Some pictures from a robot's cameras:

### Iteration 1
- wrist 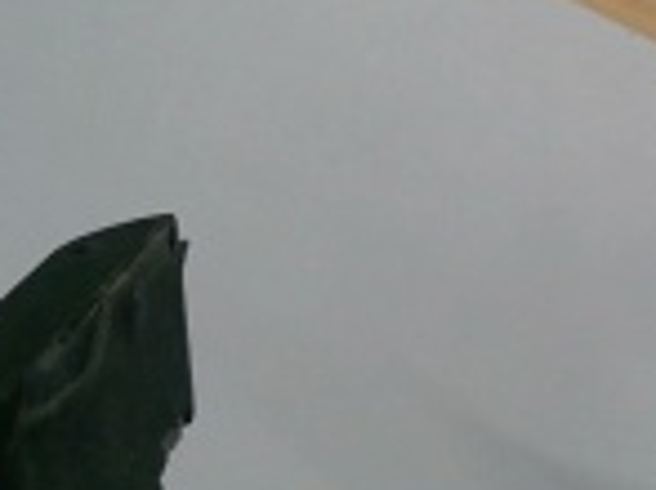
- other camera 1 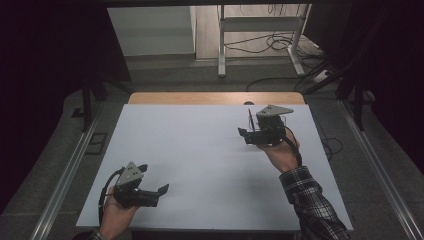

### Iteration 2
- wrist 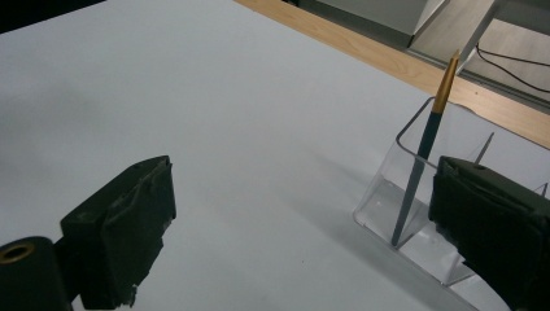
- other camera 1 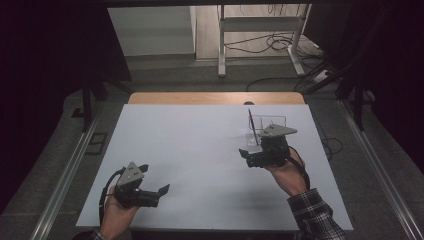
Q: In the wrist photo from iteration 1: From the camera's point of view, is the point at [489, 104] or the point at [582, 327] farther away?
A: point at [489, 104]
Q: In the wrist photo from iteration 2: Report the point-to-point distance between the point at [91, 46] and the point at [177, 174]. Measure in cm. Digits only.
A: 26.1
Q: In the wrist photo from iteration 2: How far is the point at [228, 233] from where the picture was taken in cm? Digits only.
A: 23.1
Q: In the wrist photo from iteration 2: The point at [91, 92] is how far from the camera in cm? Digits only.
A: 32.7
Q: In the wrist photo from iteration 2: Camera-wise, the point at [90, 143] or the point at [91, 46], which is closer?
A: point at [90, 143]
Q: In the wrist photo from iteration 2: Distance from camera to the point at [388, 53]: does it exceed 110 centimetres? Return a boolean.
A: False
